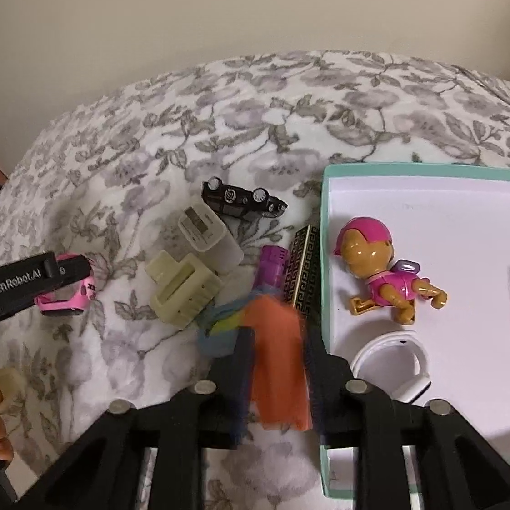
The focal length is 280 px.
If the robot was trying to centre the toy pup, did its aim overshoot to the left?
Yes.
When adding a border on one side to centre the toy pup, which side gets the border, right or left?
Right.
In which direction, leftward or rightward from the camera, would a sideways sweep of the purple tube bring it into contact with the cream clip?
Leftward.
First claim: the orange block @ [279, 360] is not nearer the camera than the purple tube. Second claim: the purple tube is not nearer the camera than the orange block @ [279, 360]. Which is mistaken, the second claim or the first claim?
The first claim.
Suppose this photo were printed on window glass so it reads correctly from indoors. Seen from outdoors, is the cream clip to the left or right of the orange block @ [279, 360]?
Right.
